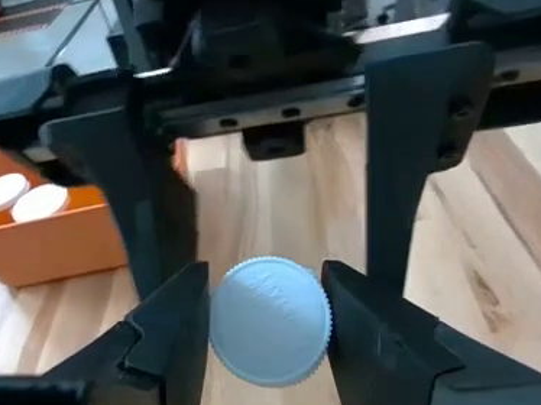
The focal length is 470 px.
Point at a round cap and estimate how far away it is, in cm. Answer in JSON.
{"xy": [269, 308], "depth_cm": 9.4}
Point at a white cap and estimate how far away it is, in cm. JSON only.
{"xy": [2, 191], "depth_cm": 40.1}
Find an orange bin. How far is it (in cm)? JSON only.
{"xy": [67, 245], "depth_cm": 36.2}
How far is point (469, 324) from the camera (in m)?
0.290
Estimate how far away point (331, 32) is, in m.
0.138
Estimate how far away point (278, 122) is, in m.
0.153
